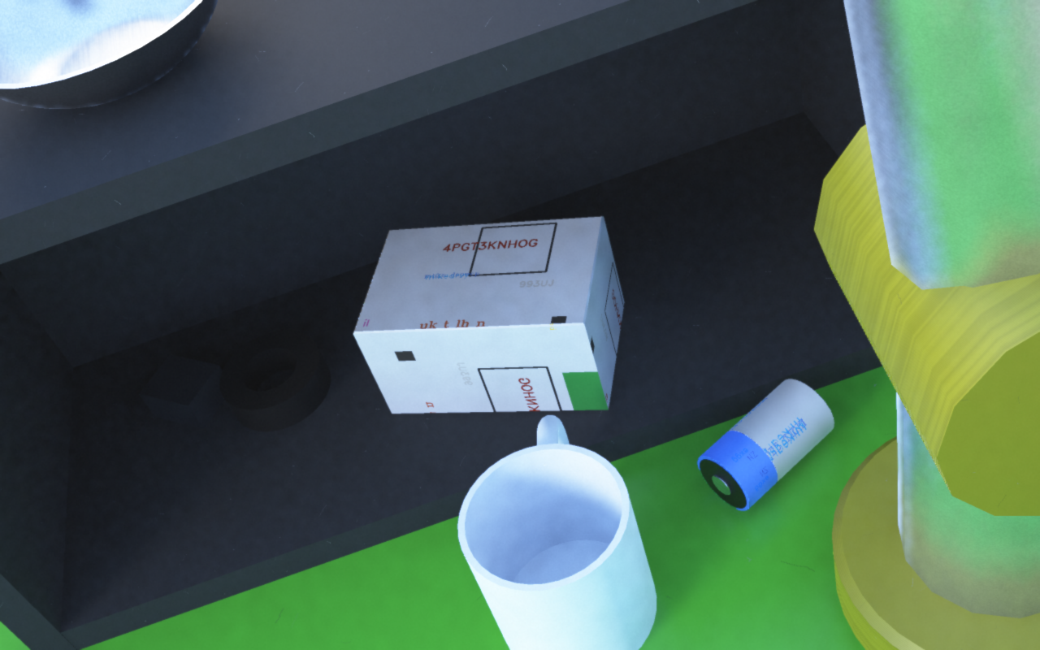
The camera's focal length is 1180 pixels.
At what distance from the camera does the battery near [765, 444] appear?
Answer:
about 55.1 centimetres
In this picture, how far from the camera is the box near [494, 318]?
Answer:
about 57.5 centimetres
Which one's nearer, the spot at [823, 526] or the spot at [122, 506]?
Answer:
the spot at [823, 526]
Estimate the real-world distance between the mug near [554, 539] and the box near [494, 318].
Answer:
about 11.0 centimetres
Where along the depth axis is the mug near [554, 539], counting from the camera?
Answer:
about 56.8 centimetres
